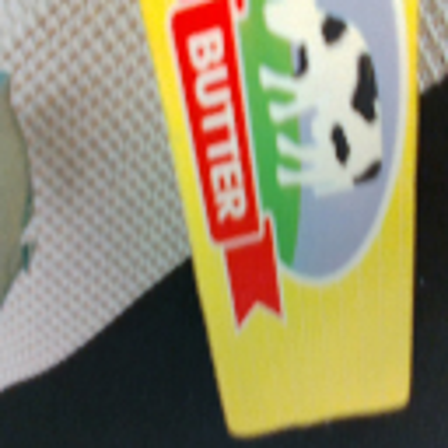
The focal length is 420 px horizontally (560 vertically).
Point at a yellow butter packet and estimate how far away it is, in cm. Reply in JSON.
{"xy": [292, 124], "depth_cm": 5.5}
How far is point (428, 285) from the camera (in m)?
0.09
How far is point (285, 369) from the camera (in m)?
0.07
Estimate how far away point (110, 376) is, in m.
0.10
